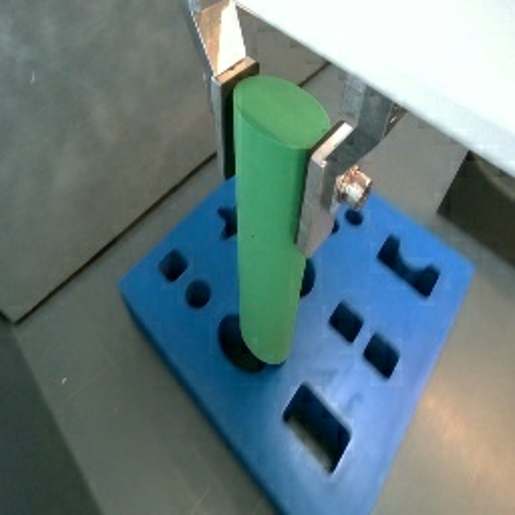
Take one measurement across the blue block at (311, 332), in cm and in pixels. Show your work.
Real size ~ 23.1 cm
Edge pixels: (215, 423), (422, 229)
Apparent size = sqrt((422 - 215)**2 + (423 - 229)**2) = 284 px
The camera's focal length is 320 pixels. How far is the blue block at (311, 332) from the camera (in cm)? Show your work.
Depth = focal length * real size / apparent size = 320 * 23.1 / 284 = 26.0 cm
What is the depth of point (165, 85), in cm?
37.4
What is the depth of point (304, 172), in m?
0.125
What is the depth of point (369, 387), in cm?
23.1
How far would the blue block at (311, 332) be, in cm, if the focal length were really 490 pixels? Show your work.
Depth = focal length * real size / apparent size = 490 * 23.1 / 284 = 39.9 cm
